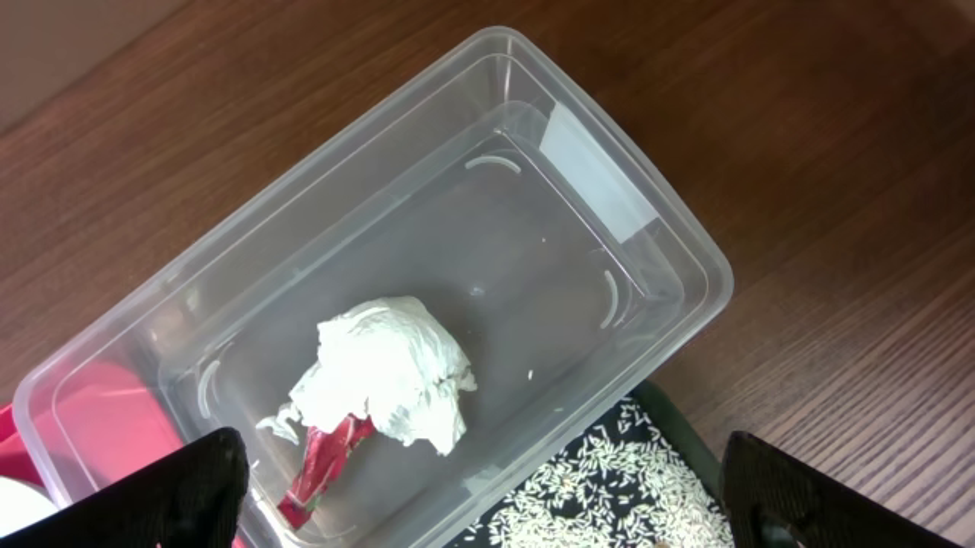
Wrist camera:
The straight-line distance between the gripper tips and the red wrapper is 237 mm.
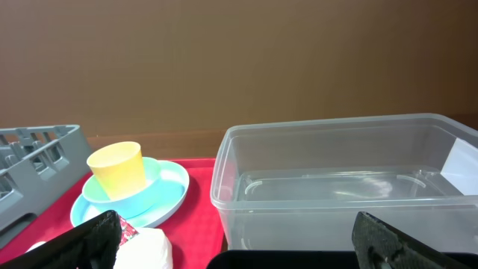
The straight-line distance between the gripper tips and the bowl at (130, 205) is 293 mm.
